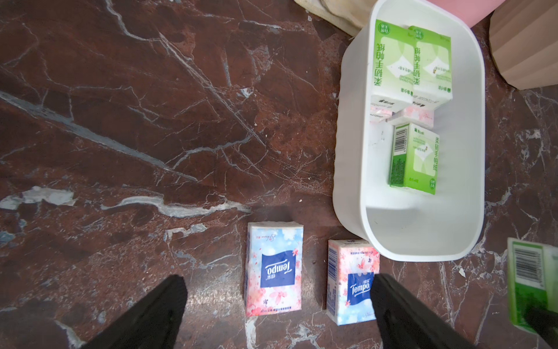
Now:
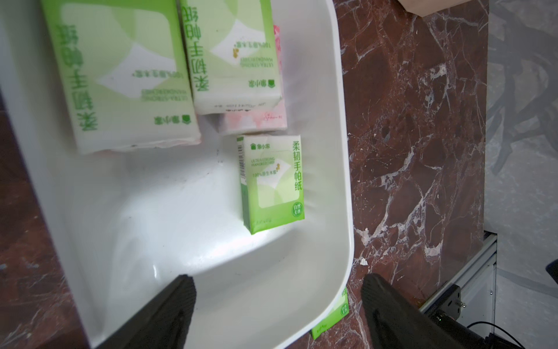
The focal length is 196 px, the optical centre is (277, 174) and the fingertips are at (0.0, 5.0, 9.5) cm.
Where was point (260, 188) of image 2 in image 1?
[415, 156]
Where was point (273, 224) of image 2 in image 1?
[418, 185]
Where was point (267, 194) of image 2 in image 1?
[418, 163]
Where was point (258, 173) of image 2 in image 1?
[415, 146]
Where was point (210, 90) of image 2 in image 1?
[419, 85]
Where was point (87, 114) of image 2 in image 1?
[378, 78]
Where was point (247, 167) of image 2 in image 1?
[409, 141]
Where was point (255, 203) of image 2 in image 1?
[410, 165]
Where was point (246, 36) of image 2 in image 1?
[440, 65]
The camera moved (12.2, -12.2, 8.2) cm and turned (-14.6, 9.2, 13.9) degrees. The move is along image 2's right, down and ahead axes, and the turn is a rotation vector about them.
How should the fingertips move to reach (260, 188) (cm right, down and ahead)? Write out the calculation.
Same point in image 1: (415, 156)
Lens distortion: small
Without the rotation = (415, 156) rotated by (14.6, -9.2, -13.9) degrees = (367, 79)
Parallax in y = 79 - 188 = -109 px
Pixels from centre = 79 - 174 = -95 px
Depth = (focal length · move down - pixels from centre · move ahead) / parallax = (196 · (-12.2) - (-95) · 8.2) / (-109) = (-2391.2 - (-779)) / (-109) = -1612.2 / (-109) = 14.8 cm
Right of the camera = (x - centre x) · depth / focal length = (260 - 277) · 14.8 / 196 = -1.3 cm
Down from the camera = (y - centre y) · depth / focal length = (188 - 174) · 14.8 / 196 = 1.1 cm
Offset = (right, down, depth) - fingertips = (-1.3, 1.1, 14.8) - (0.0, 5.0, 9.5) = (-1.3, -3.9, 5.3) cm
Between the fingers? no
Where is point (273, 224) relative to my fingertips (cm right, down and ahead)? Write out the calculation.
Same point in image 1: (418, 185)
Lens distortion: small
Without the rotation = (418, 185) rotated by (14.6, -9.2, -13.9) degrees = (372, 107)
Parallax in y = 107 - 224 = -117 px
Pixels from centre = 107 - 174 = -67 px
Depth = (focal length · move down - pixels from centre · move ahead) / parallax = (196 · (-12.2) - (-67) · 8.2) / (-117) = (-2391.2 - (-549.4)) / (-117) = -1841.8 / (-117) = 15.7 cm
Right of the camera ≈ -0.3 cm
Down from the camera ≈ 3.8 cm
Offset = (right, down, depth) - fingertips = (-0.3, 3.8, 15.7) - (0.0, 5.0, 9.5) = (-0.3, -1.2, 6.2) cm
Between the fingers? no
